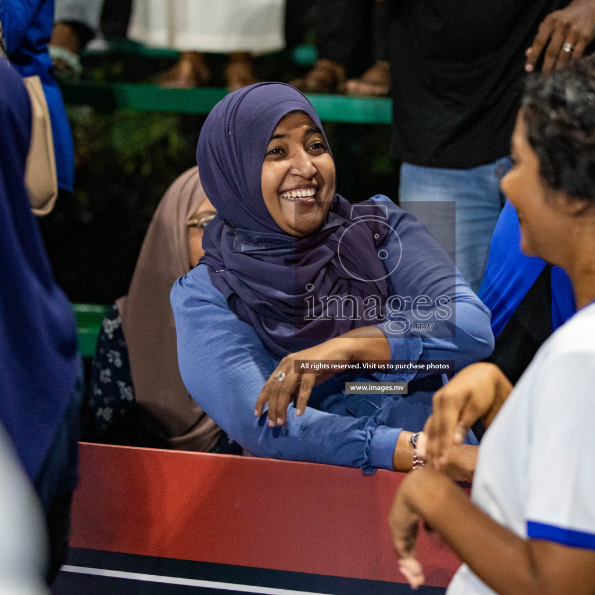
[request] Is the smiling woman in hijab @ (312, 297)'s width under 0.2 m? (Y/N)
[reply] N
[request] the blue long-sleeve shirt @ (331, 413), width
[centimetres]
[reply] ~48.4 cm
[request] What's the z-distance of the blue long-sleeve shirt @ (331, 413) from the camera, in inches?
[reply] ~87.4 in
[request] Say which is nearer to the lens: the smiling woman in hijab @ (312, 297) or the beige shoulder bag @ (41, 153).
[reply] the smiling woman in hijab
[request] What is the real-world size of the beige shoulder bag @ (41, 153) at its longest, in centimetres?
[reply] ~30.0 cm
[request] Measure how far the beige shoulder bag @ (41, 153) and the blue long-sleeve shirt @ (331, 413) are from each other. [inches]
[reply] ~36.6 in
